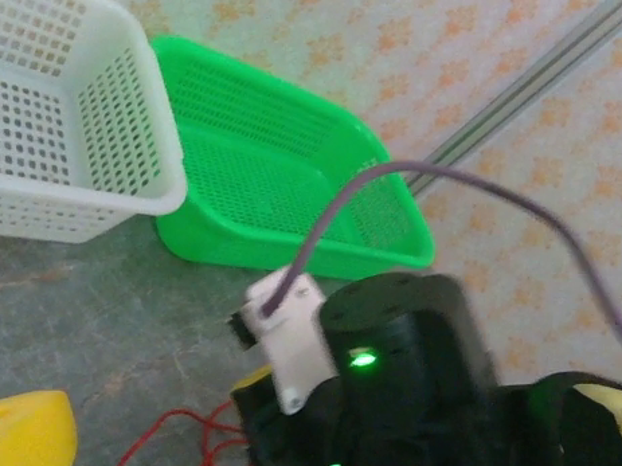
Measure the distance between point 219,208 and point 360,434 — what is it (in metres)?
0.377

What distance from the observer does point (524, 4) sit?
699 millimetres

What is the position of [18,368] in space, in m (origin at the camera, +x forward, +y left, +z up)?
(0.358, 0.199, -0.092)

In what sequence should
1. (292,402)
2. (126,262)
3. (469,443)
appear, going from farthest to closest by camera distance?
(126,262) > (292,402) > (469,443)

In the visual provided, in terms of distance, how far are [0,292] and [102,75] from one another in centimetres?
23.6

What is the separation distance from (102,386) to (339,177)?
0.476 metres

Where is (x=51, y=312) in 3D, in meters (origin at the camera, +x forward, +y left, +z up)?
(0.398, 0.196, -0.060)

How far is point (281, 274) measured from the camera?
0.332m

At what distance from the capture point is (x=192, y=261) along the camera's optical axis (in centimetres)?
51.1

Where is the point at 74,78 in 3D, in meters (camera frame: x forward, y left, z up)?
(0.525, 0.239, 0.156)

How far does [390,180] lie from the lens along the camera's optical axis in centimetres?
73.0

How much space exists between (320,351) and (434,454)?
0.099m

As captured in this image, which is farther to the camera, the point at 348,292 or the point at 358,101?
the point at 358,101

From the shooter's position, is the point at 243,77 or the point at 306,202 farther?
the point at 306,202

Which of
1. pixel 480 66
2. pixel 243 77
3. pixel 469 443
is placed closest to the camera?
pixel 469 443

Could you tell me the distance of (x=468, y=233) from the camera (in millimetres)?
892

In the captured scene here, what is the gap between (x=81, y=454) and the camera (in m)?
0.353

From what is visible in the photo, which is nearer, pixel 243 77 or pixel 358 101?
pixel 243 77

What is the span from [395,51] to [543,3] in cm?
21.6

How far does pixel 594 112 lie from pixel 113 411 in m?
0.745

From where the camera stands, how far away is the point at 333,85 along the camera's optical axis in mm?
714

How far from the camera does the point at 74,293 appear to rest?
0.418 metres

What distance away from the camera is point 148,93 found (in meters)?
0.463
